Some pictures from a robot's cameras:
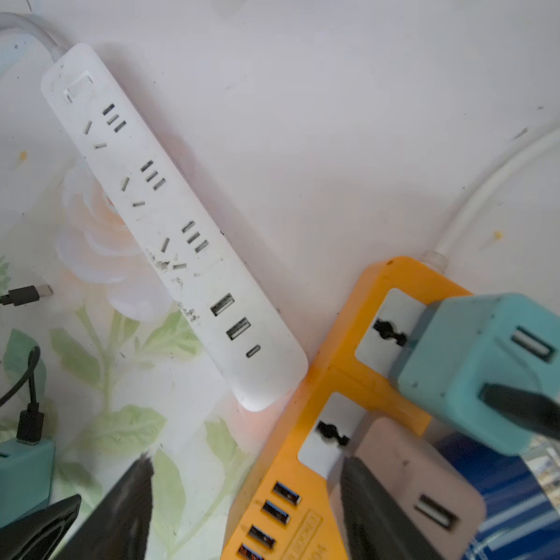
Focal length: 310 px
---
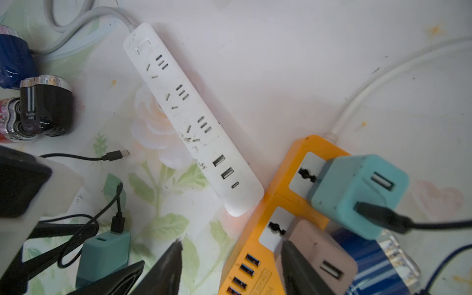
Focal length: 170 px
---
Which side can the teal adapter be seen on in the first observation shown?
right
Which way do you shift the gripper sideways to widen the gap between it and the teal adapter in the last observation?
left
